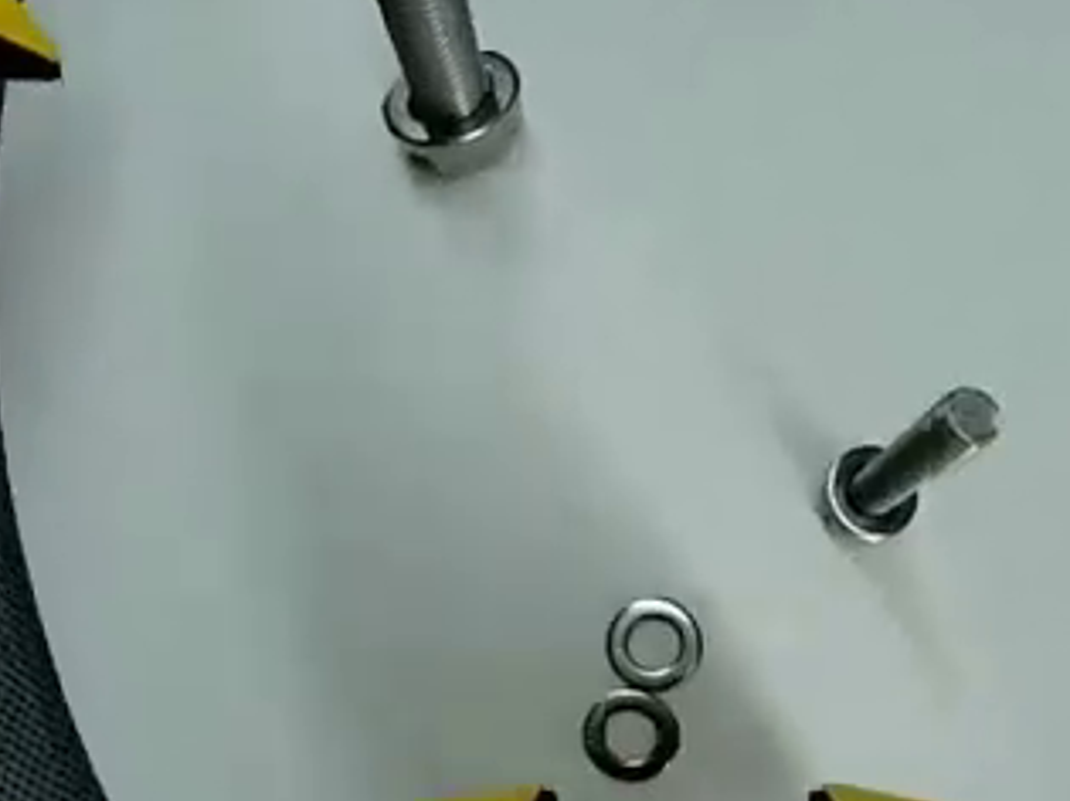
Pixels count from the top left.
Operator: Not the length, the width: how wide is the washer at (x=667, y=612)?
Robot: 2 cm.
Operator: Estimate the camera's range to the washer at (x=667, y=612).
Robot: 15 cm.
